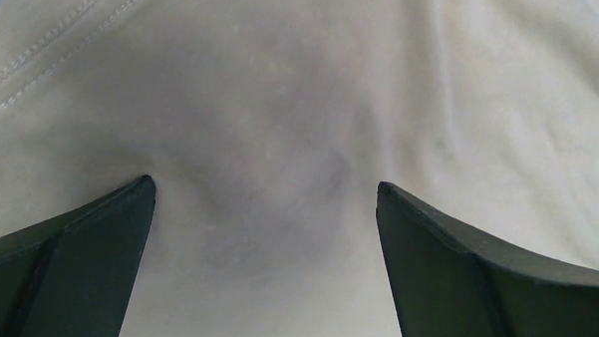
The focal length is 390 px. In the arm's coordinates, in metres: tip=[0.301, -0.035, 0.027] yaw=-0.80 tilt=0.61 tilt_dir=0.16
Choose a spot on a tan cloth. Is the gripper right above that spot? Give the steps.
Tan cloth: at (272, 57)
Spot straight below the gripper: (249, 169)
Gap right in the picture ≈ 0.011 m
Gap up in the picture ≈ 0.047 m
Picture right, in the arm's axes = (cos(yaw), sin(yaw)) = (cos(-0.80), sin(-0.80)) = (0.697, -0.717)
Picture up, in the arm's axes = (-sin(yaw), cos(yaw)) = (0.717, 0.697)
Move = gap right × picture right + gap up × picture up = 0.011 × (0.697, -0.717) + 0.047 × (0.717, 0.697) = (0.041, 0.025) m
Target = tip + move = (0.301, -0.035) + (0.041, 0.025) = (0.342, -0.010) m
Length of the move = √(0.041² + 0.025²) = 0.048 m
Lined up (within 0.02 m)? 0.048 ≥ 0.02, so no
